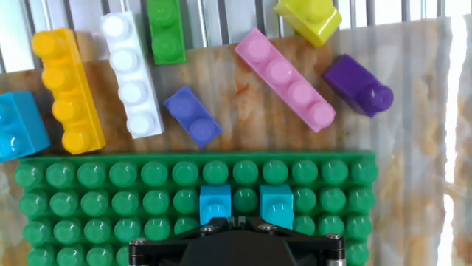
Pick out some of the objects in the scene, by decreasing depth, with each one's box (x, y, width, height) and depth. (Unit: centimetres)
1. green lego baseplate: [15, 151, 363, 115]; 36.7 cm
2. dark purple lego brick: [322, 55, 72, 62]; 34.6 cm
3. dark purple lego brick: [164, 86, 58, 62]; 33.5 cm
4. light blue lego brick: [200, 184, 32, 41]; 33.3 cm
5. light blue lego brick: [0, 92, 51, 70]; 33.1 cm
6. light blue lego brick: [260, 184, 34, 45]; 33.0 cm
7. white lego brick: [101, 11, 63, 128]; 32.9 cm
8. pink lego brick: [235, 28, 101, 104]; 32.8 cm
9. yellow lego brick: [32, 29, 73, 125]; 32.5 cm
10. small green lego brick: [148, 0, 39, 65]; 32.1 cm
11. yellow lego brick: [274, 0, 68, 47]; 32.0 cm

